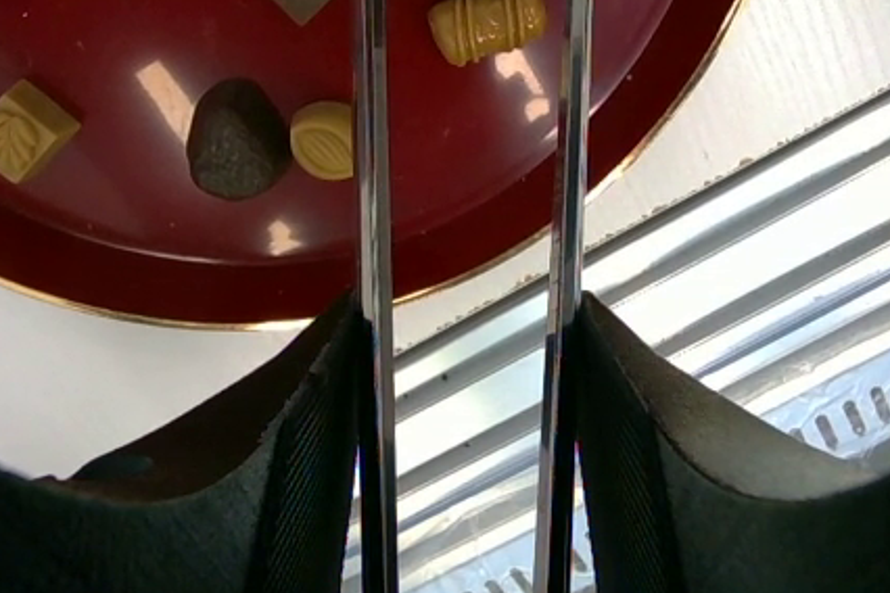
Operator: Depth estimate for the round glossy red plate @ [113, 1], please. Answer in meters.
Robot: 0.231
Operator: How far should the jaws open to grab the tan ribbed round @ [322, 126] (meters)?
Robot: 0.017
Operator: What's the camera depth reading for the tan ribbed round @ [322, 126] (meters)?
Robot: 0.236
